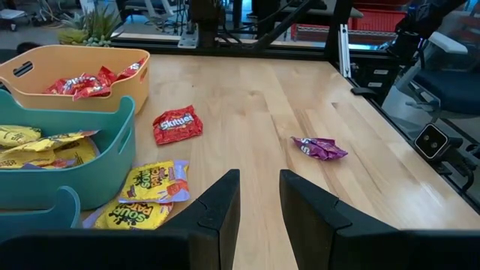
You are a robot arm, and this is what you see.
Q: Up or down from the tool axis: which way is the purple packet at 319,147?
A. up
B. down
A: B
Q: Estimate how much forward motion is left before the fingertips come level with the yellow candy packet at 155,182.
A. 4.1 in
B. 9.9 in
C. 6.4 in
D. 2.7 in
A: C
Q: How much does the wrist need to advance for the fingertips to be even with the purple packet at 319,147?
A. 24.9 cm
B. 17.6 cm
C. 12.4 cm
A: A
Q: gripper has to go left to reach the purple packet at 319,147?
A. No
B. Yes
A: A
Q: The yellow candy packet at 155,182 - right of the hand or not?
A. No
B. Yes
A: A
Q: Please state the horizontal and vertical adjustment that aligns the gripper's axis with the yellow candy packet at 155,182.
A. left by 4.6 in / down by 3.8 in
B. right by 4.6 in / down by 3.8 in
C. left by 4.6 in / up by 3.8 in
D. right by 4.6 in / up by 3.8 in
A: A
